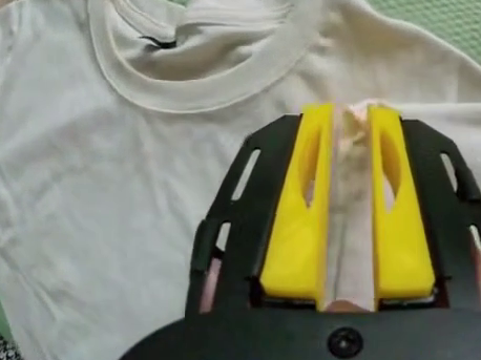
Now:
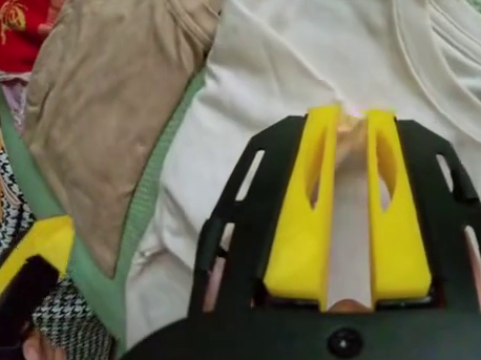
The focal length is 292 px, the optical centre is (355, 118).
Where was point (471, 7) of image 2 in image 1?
out of view
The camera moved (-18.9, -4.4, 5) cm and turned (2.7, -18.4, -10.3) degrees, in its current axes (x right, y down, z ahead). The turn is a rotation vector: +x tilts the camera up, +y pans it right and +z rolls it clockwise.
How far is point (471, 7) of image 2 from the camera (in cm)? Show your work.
In image 1: out of view, so can't triangulate
Depth ≈ 22.1 cm
